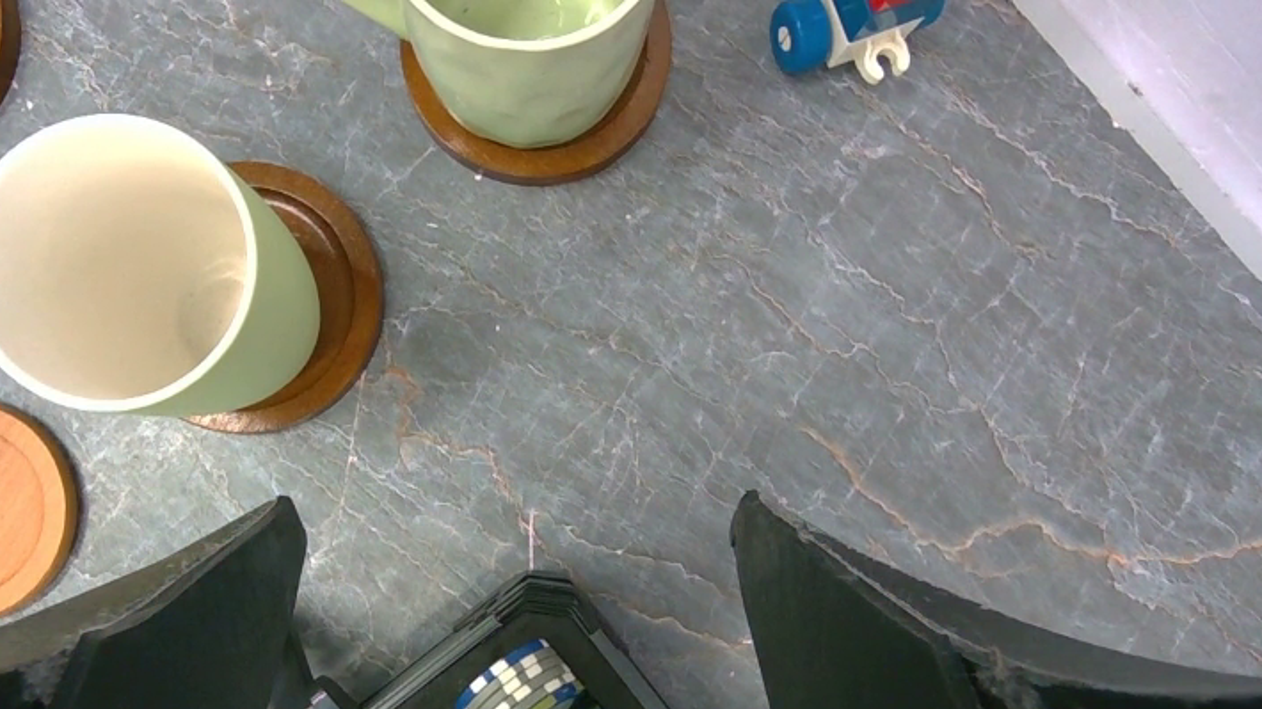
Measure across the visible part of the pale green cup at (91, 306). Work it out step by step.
Physical size ≈ 8.2 cm
Edges: (5, 370), (251, 188)
Size in pixels = √((251 - 5)² + (370 - 188)²) = 306 px
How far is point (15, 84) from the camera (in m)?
0.321
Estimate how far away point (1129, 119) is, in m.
0.318
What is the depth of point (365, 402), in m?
0.316
